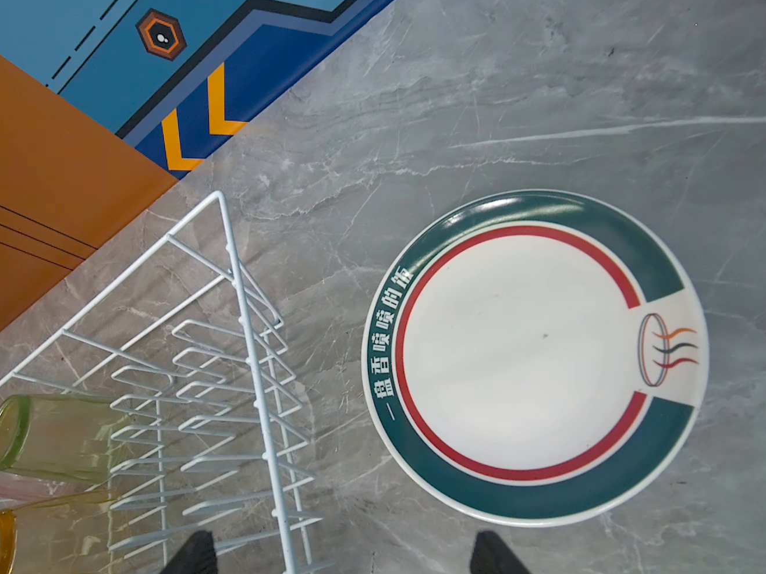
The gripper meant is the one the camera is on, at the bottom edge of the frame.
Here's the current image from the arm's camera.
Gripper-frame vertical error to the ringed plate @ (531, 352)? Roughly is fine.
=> 29 millimetres down
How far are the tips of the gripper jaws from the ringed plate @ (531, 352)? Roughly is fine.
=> 179 millimetres
